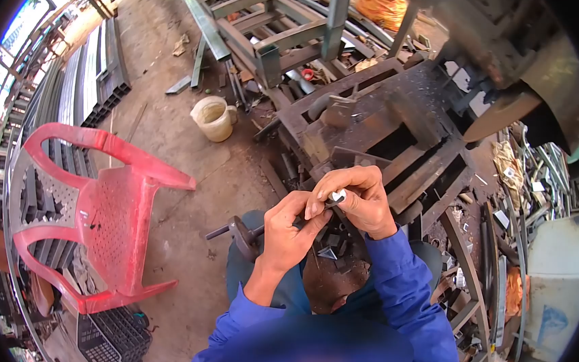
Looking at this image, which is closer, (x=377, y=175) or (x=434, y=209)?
(x=377, y=175)

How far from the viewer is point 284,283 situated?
1.386ft

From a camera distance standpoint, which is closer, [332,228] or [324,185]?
[324,185]

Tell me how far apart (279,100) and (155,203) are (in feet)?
2.240

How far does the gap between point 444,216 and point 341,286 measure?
47.5 cm

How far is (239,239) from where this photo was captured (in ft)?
1.087

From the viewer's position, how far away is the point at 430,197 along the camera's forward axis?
690 millimetres

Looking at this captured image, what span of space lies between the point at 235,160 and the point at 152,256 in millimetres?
597

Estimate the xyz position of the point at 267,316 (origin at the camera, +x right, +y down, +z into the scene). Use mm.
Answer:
(-39, 243, 317)

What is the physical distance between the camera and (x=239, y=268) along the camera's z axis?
408 millimetres

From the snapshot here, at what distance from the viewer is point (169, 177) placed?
0.613 meters

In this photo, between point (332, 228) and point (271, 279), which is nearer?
point (271, 279)

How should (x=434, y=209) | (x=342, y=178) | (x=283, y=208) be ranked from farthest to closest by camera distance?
(x=434, y=209) → (x=283, y=208) → (x=342, y=178)

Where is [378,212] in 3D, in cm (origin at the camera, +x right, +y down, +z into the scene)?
(10.5, 3.6, 22.8)

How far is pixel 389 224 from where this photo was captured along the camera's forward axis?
0.260m

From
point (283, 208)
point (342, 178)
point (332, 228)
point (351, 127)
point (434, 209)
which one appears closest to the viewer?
point (342, 178)

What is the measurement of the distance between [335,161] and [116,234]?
689mm

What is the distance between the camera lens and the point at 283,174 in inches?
31.89

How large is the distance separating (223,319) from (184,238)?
56.0 cm

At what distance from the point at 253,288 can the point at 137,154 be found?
19.35 inches

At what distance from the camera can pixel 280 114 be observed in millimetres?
657

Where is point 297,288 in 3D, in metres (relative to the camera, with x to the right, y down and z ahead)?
(0.019, 0.245, 0.432)

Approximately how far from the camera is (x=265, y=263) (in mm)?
295
